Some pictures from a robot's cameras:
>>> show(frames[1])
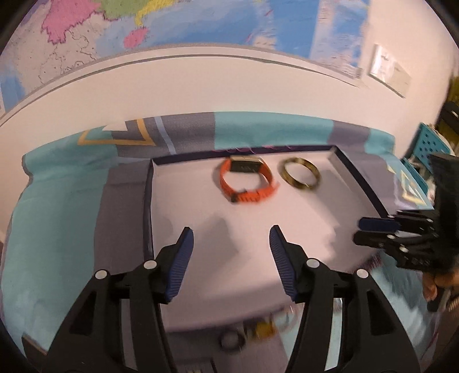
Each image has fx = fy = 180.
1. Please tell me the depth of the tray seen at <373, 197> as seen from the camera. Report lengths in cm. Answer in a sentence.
Along the camera's viewing axis, the tray seen at <373, 197> is 20.2 cm out.
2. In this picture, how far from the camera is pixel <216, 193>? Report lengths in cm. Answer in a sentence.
Seen from the camera, pixel <216, 193> lies at a depth of 20.7 cm.
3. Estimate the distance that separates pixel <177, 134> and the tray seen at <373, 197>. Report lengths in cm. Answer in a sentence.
Taking depth into account, pixel <177, 134> and the tray seen at <373, 197> are 31.7 cm apart.
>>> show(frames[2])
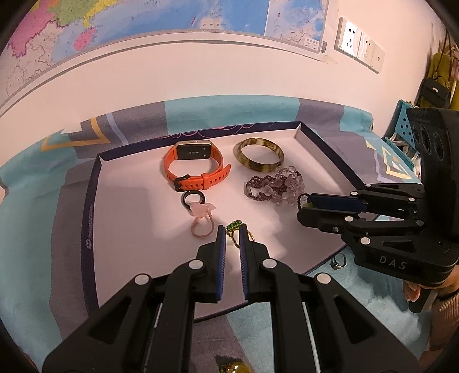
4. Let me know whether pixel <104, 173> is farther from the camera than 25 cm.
No
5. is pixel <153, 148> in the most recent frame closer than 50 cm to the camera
Yes
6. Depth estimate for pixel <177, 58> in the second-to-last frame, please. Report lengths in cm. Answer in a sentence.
The depth of pixel <177, 58> in the second-to-last frame is 19.3 cm.
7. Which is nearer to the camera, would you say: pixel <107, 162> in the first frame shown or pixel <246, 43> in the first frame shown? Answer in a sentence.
The nearer to the camera, of pixel <107, 162> in the first frame shown and pixel <246, 43> in the first frame shown, is pixel <246, 43> in the first frame shown.
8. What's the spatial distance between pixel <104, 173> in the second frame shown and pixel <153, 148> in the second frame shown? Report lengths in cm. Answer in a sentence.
The direct distance between pixel <104, 173> in the second frame shown and pixel <153, 148> in the second frame shown works out to 6.9 cm.
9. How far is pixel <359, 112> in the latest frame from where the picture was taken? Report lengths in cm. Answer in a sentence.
The camera is separated from pixel <359, 112> in the latest frame by 39.2 cm.
